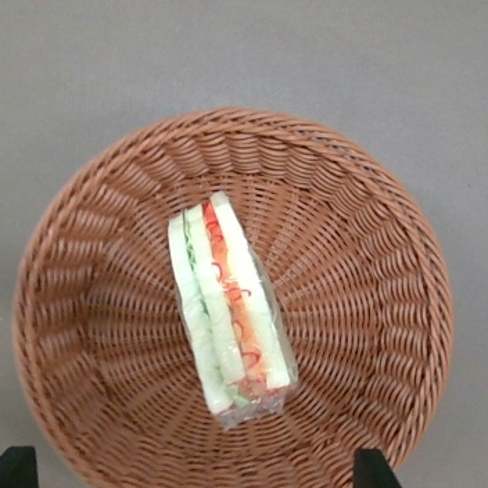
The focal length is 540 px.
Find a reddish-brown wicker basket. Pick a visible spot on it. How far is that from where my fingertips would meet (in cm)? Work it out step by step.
Where the fingertips would meet: at (199, 456), depth ≈ 16.3 cm
Reddish-brown wicker basket: at (344, 243), depth ≈ 39.2 cm
Ahead = object depth - fingertip depth = 39.2 - 16.3 = 22.9 cm
Right of the fingertips ≈ 8.8 cm
Down from the fingertips ≈ -8.2 cm
Straight-line distance = √(ahead² + right² + down²) = √(22.9² + 8.8² + (-8.2)²) = 25.9 cm
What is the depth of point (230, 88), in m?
0.388
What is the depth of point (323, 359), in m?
0.399
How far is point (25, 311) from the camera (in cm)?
35.5
